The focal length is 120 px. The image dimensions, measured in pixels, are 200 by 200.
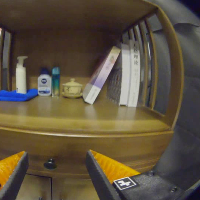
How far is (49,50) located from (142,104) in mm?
464

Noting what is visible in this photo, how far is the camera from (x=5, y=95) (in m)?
0.34

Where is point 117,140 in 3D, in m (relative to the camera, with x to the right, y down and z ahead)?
(0.036, 0.081, 0.206)

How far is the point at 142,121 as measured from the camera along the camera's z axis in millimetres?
277

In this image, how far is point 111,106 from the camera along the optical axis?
1.313 feet

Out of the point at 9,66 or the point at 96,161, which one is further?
the point at 9,66

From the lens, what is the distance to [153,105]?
1.129 feet

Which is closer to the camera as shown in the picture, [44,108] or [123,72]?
[44,108]

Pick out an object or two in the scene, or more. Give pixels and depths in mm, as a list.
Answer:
- white pump bottle [20,75]: 402 mm
- blue cloth [15,95]: 347 mm
- lidded ceramic cup [72,88]: 448 mm
- wooden countertop [63,114]: 271 mm

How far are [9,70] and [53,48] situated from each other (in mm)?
246

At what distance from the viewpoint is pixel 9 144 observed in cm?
16.5

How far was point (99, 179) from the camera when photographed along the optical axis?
0.09 m

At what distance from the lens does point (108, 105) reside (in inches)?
15.84

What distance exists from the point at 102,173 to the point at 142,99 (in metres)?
0.35

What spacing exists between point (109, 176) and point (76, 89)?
400 millimetres

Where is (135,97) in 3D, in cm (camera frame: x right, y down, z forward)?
(12.9, -0.9, 41.6)

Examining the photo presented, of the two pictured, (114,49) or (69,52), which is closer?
(114,49)

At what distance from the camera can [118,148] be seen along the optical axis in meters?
0.21
